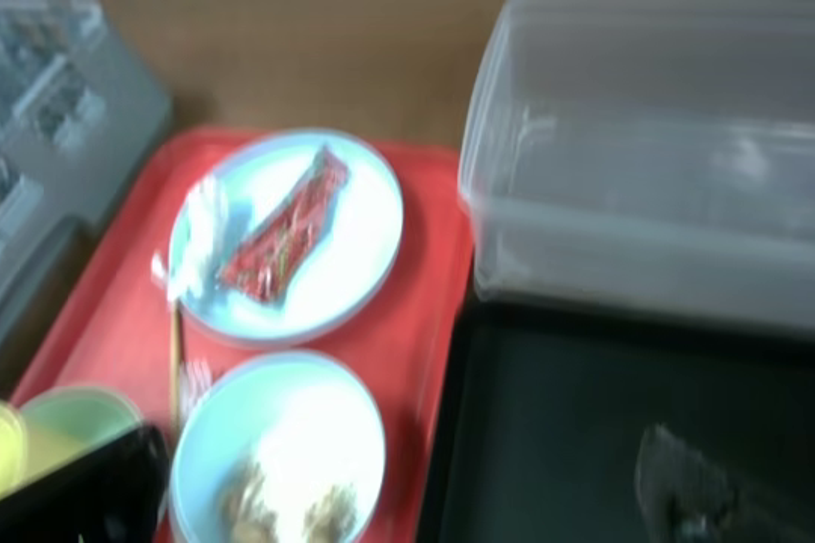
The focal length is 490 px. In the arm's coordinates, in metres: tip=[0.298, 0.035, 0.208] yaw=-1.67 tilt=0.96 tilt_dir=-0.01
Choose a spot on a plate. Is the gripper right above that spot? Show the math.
Plate: pixel (340, 276)
Where the gripper would land: (445, 520)
Offset right in the image ≈ -0.072 m
Offset up in the image ≈ 0.162 m
Image right, in the arm's axes = (cos(yaw), sin(yaw)) = (cos(-1.67), sin(-1.67)) = (-0.099, -0.995)
Image up, in the arm's axes = (-sin(yaw), cos(yaw)) = (0.995, -0.099)
Move = offset right · image right + offset up · image up = -0.072 · (-0.099, -0.995) + 0.162 · (0.995, -0.099) = (0.168, 0.056) m
New position = tip + move = (0.298, 0.035) + (0.168, 0.056) = (0.466, 0.091) m
Length of the move = √(0.168² + 0.056²) = 0.177 m
Lined up (within 0.02 m)? 0.177 ≥ 0.02, so no
